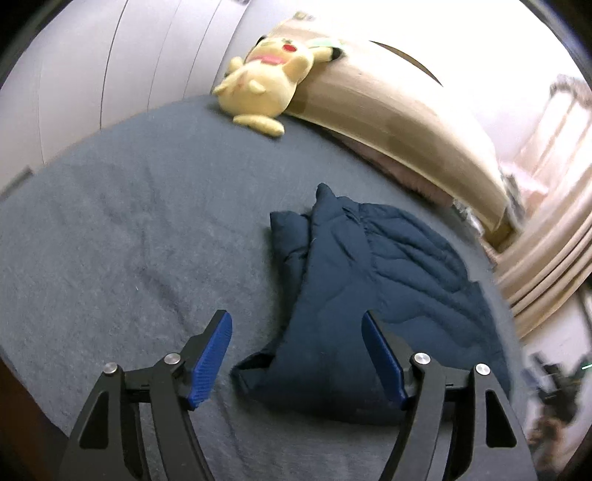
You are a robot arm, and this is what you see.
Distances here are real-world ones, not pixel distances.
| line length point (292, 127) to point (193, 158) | 38.7 cm. |
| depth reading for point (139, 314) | 14.3 cm. |
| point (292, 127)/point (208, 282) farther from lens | Point (292, 127). |
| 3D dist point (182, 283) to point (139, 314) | 4.8 cm. |
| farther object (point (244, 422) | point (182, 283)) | Point (182, 283). |
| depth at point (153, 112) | 34.7 cm. |
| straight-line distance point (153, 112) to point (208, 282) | 43.5 cm. |
